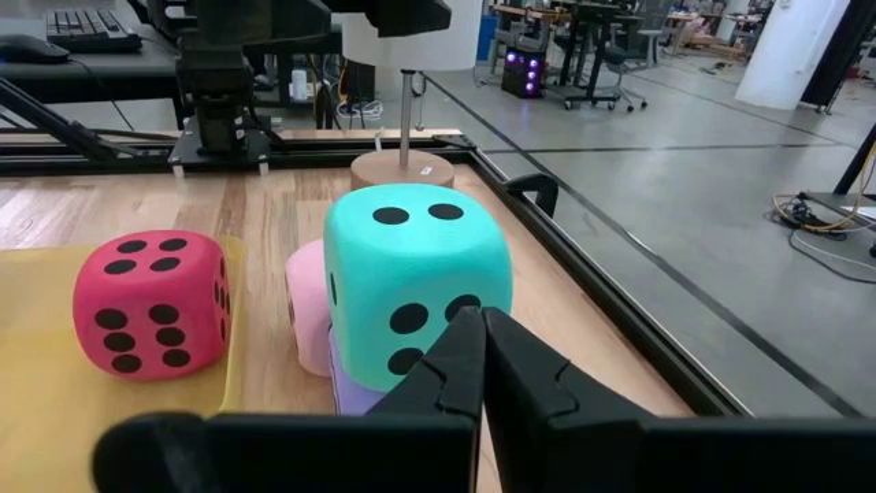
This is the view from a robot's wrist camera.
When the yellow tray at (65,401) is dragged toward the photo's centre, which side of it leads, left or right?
Right.

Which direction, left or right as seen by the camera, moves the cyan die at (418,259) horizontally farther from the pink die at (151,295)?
Right.

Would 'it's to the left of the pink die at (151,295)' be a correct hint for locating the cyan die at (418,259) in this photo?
No.

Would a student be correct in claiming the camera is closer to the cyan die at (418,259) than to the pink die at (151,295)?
Yes.

